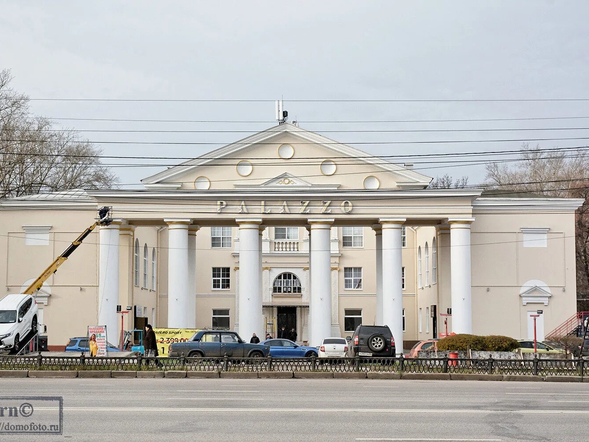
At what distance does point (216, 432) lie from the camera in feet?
40.8

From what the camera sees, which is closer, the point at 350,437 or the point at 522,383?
the point at 350,437

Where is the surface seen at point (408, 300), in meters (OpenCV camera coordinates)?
(8.92, 6.18, 62.35)

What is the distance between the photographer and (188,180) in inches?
1799

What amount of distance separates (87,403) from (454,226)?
3213 centimetres

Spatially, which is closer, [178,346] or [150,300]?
[178,346]

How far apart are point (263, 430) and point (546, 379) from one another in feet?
55.4

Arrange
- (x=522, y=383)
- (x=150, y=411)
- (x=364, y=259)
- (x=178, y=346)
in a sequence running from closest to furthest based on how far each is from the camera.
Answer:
1. (x=150, y=411)
2. (x=522, y=383)
3. (x=178, y=346)
4. (x=364, y=259)

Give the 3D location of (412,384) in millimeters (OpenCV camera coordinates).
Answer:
(3550, 4946, 24175)

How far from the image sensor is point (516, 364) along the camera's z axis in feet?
91.2

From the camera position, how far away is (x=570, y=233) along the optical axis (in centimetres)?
4808

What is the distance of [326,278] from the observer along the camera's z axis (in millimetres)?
44725

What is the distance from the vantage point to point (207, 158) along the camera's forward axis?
45.1 metres

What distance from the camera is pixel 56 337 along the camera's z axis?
47.7m

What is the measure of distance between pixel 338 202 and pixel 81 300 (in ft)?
54.7

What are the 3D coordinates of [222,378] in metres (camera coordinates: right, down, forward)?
(-2.40, 5.21, 26.43)

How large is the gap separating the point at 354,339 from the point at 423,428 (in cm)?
2123

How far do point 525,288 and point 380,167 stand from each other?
11582 millimetres

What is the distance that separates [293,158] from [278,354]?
1189 cm

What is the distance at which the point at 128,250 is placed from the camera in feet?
159

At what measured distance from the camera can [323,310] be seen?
1744 inches

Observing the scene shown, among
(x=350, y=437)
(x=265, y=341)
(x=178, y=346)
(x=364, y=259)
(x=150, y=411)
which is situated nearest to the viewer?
(x=350, y=437)

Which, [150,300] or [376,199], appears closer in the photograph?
[376,199]
